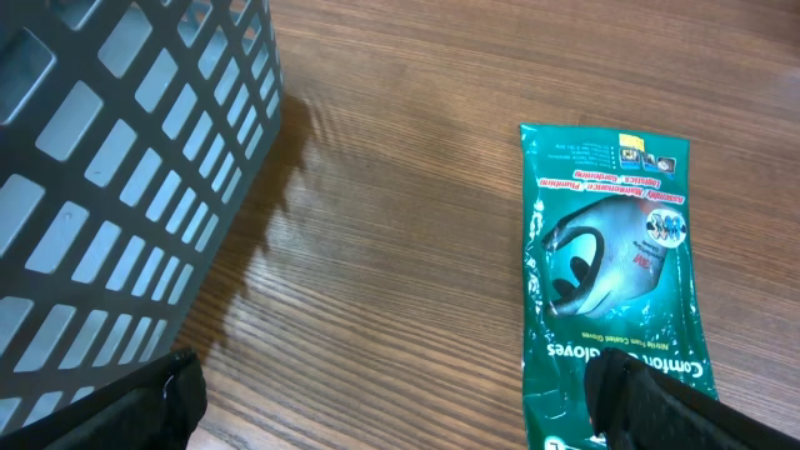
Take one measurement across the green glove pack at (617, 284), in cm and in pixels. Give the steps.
Real span ≈ 12.4 cm
Opposite edges: (526, 287), (692, 283)
Span in the image = sqrt((692 - 526)^2 + (287 - 283)^2) = 166 px
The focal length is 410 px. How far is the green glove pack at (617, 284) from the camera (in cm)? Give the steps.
Distance = focal length * real span / span in the image = 410 * 12.4 / 166 = 30.6 cm
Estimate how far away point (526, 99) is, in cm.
36.9
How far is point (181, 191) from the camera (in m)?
0.221
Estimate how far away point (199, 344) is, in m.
0.296
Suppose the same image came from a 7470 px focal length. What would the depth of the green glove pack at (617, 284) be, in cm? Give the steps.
Distance = focal length * real span / span in the image = 7470 * 12.4 / 166 = 558.0 cm
